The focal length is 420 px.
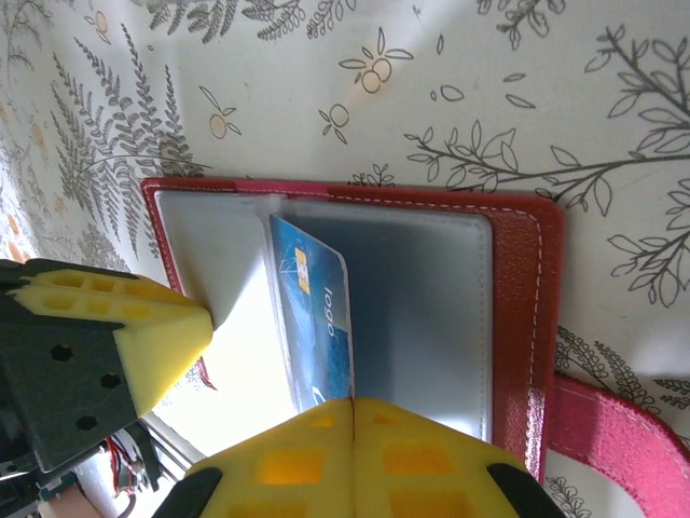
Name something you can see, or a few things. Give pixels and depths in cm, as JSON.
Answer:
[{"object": "blue card", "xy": [320, 325], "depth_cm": 11.9}]

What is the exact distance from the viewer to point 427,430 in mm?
74

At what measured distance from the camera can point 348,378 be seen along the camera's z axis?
11.0cm

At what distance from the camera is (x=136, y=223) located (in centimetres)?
20.5

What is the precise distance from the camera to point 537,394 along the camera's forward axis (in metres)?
0.095

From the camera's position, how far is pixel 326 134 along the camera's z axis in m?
0.111

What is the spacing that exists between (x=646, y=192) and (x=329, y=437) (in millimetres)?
69

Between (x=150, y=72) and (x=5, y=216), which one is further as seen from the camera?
(x=5, y=216)

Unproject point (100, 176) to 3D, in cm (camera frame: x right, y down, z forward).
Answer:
(-12.6, -4.2, 21.2)

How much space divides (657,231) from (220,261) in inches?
5.20

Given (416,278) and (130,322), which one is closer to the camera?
(416,278)

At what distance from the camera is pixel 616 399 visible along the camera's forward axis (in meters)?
0.087

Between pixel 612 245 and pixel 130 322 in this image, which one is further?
pixel 130 322

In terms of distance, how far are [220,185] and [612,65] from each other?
4.57 inches

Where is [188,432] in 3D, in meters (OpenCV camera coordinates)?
(-0.104, 0.113, 0.272)

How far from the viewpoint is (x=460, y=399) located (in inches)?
4.34

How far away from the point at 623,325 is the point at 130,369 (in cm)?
14.3

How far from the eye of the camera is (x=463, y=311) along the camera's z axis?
0.100 m
